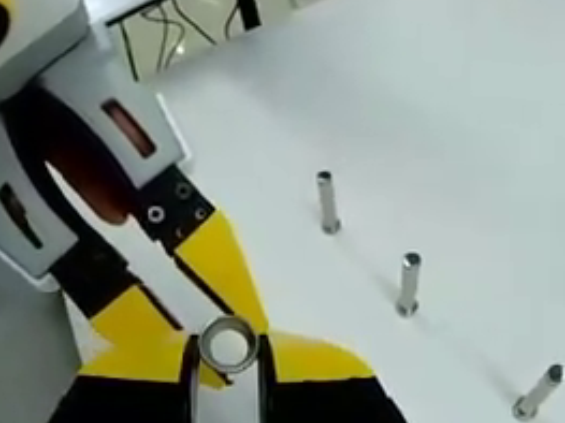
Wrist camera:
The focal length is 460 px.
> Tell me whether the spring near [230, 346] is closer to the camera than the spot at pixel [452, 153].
Yes
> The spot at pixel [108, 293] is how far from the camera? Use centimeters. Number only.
13.6
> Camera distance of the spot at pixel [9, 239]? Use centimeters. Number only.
13.0
